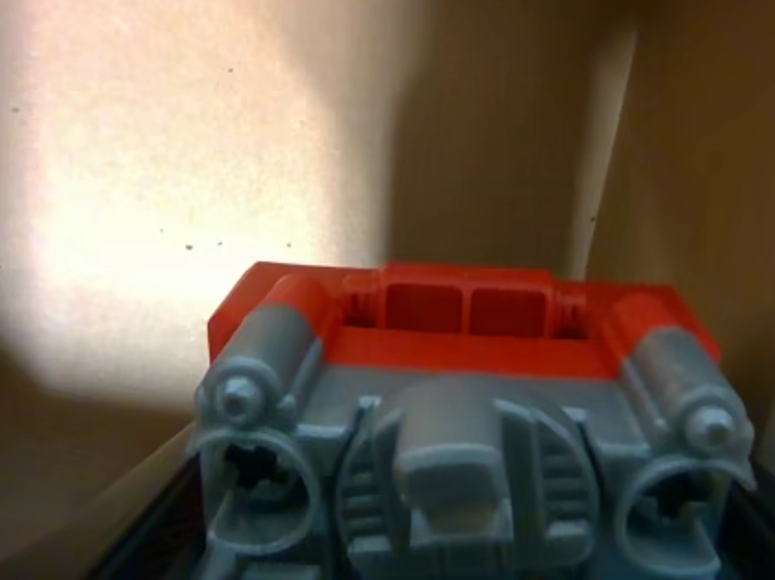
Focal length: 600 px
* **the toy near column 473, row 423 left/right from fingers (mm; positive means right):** 3
